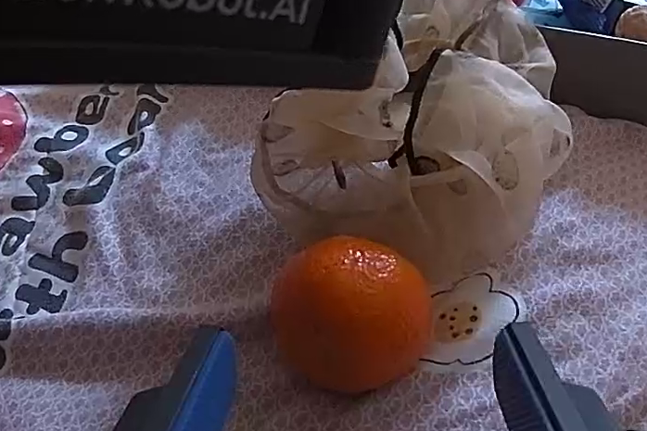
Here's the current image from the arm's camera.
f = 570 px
Prompt: Which of the loose orange located at (351, 312) or the pouch survives longer if the picture is cropped upward from its bottom?
Response: the pouch

Prompt: Viewed upside down, would the loose orange located at (351, 312) look higher in the photo than the pouch?
Response: yes

